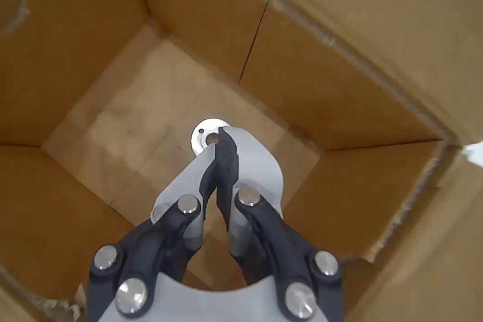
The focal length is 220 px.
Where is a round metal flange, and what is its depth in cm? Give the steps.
Position in the image: (205, 133)
Edge pixels: (190, 144), (224, 121)
Apparent span = sqrt((224 - 190)**2 + (144 - 121)**2) = 41 px
Actual span ~ 5.1 cm
Depth = focal length * actual span / apparent span = 220 * 5.1 / 41 = 27.4 cm
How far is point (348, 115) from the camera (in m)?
0.176
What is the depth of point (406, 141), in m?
0.151
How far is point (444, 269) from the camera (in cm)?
10.5
